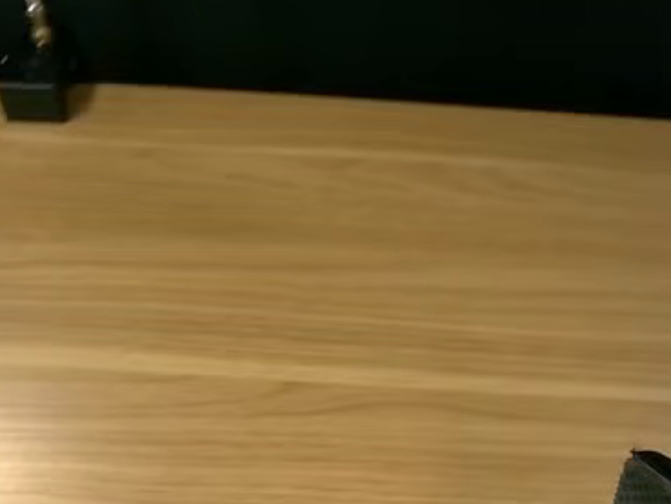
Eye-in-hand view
Find the depth of point column 226, row 488. Measure in inches. Just the number.
13.9
What depth would a depth sensor at the camera report for point column 470, row 412 (inches)? Just the number.
15.4
dist point column 215, row 19 to point column 226, row 488 (inches)? Just the number.
16.6
So how much further back is point column 215, row 19 than point column 608, row 211, then (inches)? Just the number.
4.8
